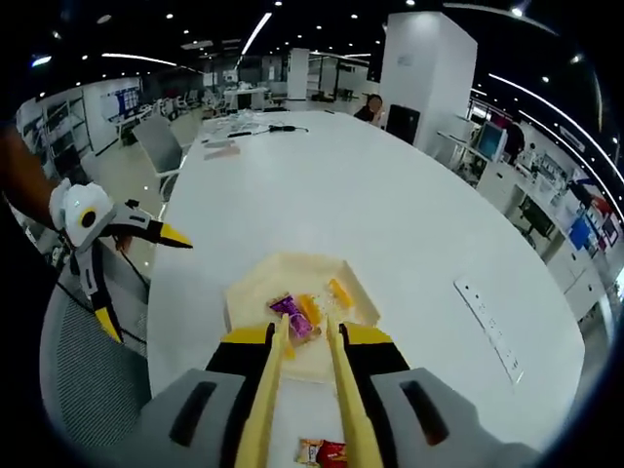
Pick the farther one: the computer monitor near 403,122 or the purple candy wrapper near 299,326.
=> The computer monitor.
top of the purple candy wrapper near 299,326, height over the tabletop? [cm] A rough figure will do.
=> Approximately 3 cm.
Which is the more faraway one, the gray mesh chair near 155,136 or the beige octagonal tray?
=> The gray mesh chair.
